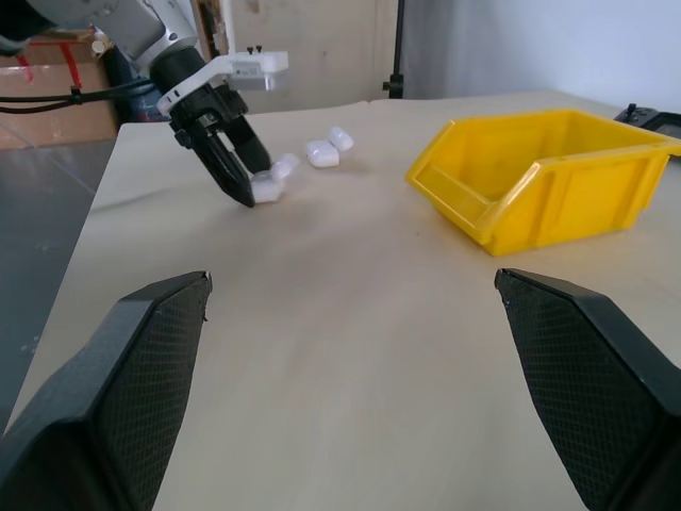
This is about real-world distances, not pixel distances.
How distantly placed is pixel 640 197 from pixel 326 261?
0.814 feet

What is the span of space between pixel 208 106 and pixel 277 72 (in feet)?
0.206

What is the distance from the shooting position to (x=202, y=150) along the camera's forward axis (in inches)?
13.98

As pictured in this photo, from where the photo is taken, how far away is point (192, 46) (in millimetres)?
351

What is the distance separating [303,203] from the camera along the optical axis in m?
0.396

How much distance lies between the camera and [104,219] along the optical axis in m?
0.368

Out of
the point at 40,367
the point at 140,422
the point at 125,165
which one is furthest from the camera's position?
the point at 125,165

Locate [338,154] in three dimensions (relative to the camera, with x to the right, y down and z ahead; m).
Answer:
(0.005, -0.125, 0.513)

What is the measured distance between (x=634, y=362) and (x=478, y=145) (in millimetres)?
351

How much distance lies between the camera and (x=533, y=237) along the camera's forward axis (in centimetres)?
31.4

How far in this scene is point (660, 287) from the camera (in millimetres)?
284

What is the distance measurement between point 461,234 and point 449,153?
0.255 ft

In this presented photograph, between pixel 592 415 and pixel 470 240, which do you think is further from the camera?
pixel 470 240

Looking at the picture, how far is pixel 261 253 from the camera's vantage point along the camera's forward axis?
0.324 meters

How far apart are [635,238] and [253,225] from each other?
31.4cm

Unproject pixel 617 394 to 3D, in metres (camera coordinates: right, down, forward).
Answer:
(0.042, 0.020, 0.063)

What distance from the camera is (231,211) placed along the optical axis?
38.2 centimetres

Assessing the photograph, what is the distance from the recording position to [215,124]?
35.2 centimetres

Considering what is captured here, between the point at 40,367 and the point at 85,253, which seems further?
the point at 85,253

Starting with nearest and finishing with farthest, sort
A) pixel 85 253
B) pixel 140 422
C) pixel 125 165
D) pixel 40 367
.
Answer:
1. pixel 140 422
2. pixel 40 367
3. pixel 85 253
4. pixel 125 165

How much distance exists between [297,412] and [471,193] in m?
0.210

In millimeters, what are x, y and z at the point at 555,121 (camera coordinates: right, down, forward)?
(214, -132, 404)

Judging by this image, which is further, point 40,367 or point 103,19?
point 103,19
